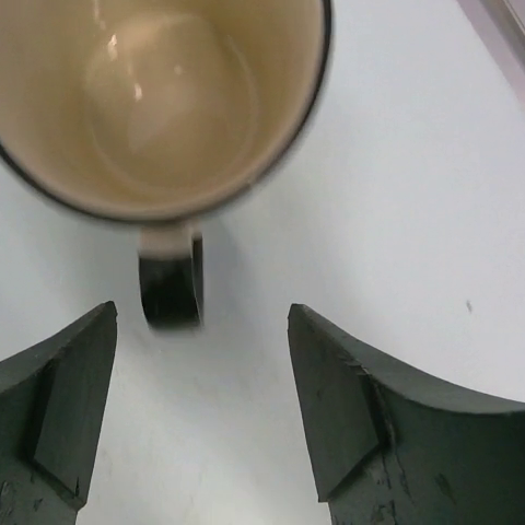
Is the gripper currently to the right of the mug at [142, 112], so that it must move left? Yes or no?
yes
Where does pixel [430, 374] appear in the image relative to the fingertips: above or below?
below
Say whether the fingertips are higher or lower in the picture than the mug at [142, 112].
lower
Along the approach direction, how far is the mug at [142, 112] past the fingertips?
8.6 cm
